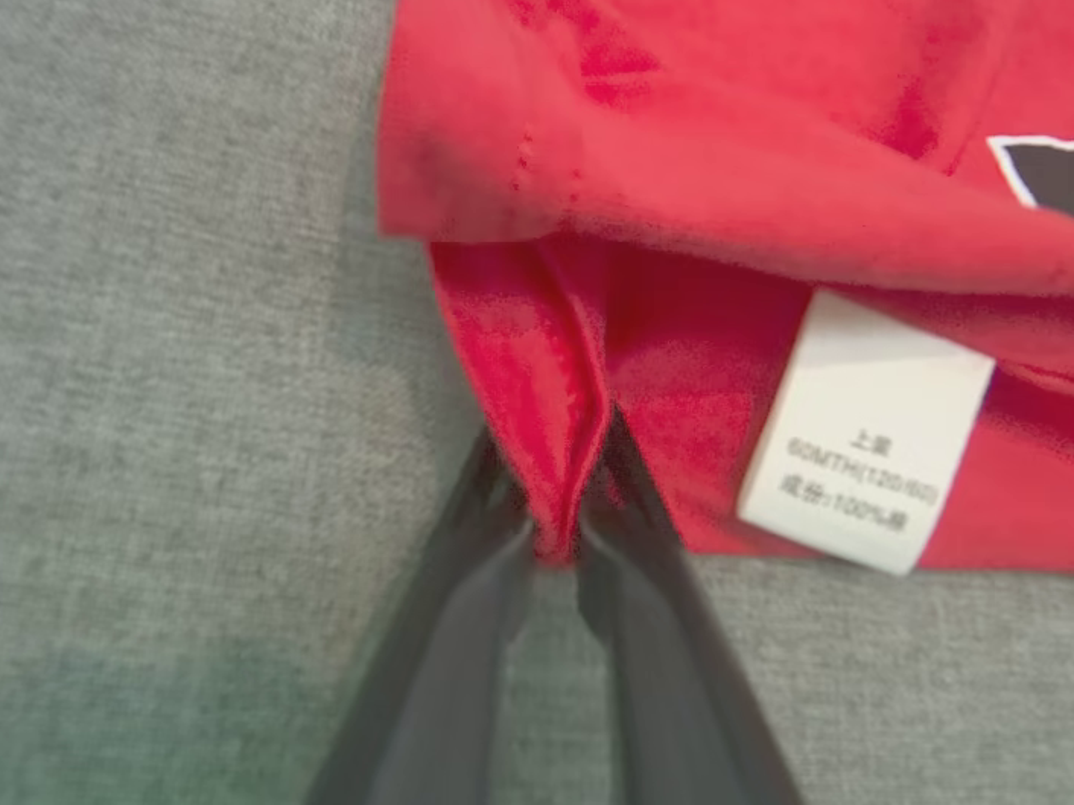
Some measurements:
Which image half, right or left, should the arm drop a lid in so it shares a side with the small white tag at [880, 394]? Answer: Right
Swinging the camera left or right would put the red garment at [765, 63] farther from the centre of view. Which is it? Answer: Left
